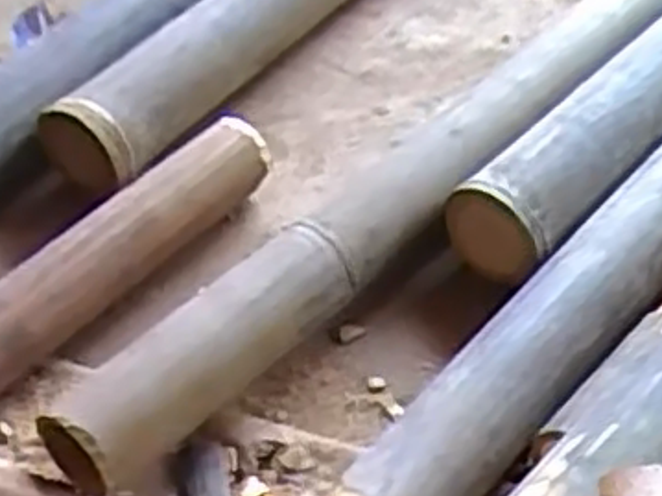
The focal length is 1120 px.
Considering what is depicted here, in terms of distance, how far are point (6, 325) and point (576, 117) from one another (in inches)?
15.40

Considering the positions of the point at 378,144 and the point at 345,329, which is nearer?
the point at 345,329

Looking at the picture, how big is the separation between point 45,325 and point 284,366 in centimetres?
14.8

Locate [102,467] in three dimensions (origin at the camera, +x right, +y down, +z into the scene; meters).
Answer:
(-0.118, 0.113, 0.578)

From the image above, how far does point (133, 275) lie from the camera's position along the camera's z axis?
0.732 m

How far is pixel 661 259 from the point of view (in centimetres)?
68.2

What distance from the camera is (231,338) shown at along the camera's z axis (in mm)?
639

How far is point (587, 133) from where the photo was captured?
74.7cm

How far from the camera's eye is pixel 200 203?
75.4 cm

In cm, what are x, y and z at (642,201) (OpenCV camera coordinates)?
(19.4, -2.9, 71.1)

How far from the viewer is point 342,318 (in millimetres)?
723

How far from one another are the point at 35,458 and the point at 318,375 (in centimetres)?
17.6

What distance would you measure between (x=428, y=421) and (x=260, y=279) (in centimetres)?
13.6

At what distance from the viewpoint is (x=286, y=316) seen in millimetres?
656

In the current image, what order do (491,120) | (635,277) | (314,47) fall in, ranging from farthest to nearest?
(314,47)
(491,120)
(635,277)

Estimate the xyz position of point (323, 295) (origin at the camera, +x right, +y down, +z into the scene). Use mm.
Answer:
(-5, 29, 676)

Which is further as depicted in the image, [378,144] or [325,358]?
[378,144]

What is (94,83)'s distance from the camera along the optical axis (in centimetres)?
78.0

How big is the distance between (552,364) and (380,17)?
440 mm

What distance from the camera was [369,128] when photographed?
0.864m

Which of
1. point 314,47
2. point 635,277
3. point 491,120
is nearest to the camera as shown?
point 635,277

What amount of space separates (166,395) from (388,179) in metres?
0.229

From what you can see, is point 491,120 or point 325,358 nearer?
point 325,358
